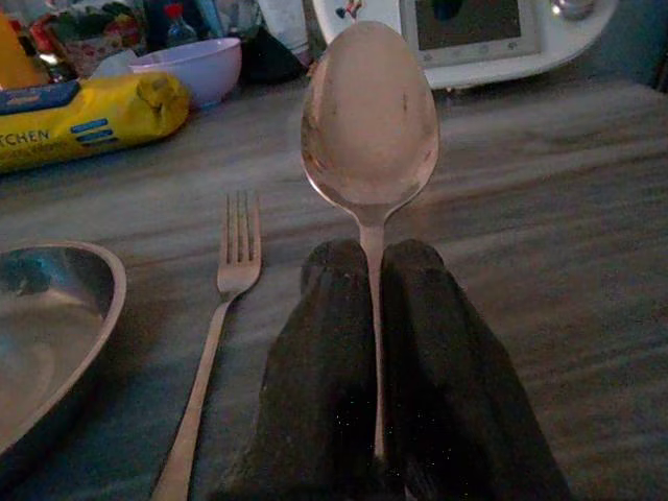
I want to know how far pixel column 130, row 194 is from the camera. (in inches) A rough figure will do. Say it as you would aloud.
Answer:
Thirteen inches
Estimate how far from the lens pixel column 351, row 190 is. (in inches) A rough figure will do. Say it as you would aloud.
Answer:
Five inches
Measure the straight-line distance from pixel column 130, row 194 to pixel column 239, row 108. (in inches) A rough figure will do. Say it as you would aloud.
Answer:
Eight inches
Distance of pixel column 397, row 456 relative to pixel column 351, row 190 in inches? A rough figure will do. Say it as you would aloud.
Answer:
Three inches
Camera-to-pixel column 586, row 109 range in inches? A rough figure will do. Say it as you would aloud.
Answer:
Thirteen inches
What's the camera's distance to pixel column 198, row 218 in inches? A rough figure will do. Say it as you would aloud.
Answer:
Eleven inches
